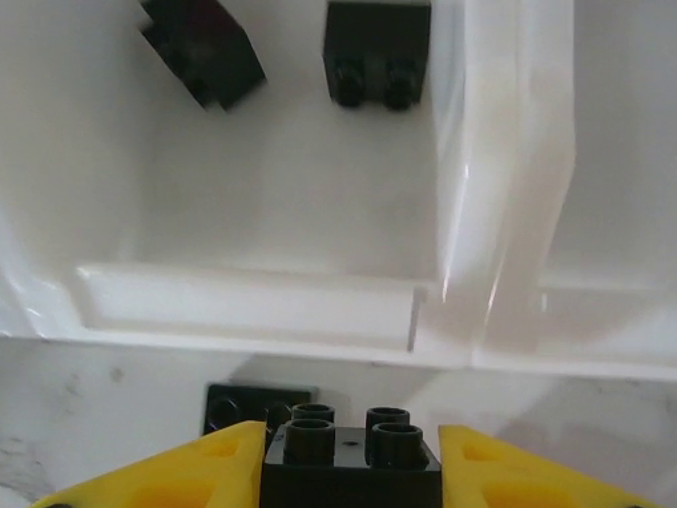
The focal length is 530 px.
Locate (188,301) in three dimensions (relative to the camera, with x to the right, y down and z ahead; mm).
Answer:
(-39, 12, 136)

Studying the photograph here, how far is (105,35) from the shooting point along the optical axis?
6.20 inches

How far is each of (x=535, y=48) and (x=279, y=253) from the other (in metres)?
0.105

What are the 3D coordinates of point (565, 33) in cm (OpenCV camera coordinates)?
(4.5, -4.3, 10.1)

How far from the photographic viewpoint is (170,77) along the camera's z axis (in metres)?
0.192

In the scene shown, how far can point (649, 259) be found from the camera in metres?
0.169

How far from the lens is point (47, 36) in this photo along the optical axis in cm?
13.0

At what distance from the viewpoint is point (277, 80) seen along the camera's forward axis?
18.9 centimetres

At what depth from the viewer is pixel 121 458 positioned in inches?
6.77

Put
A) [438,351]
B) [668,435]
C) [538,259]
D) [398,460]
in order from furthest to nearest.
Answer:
[668,435] → [438,351] → [538,259] → [398,460]

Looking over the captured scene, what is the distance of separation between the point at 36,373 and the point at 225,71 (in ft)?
0.396

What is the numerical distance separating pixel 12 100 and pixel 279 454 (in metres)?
0.100

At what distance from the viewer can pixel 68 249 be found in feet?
0.466

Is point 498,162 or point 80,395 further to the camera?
point 80,395

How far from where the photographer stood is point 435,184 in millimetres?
177

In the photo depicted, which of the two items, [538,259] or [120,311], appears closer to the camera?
[538,259]

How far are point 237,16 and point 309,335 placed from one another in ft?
0.418

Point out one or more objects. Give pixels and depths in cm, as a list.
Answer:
- black lego (350, 495): 7.9 cm
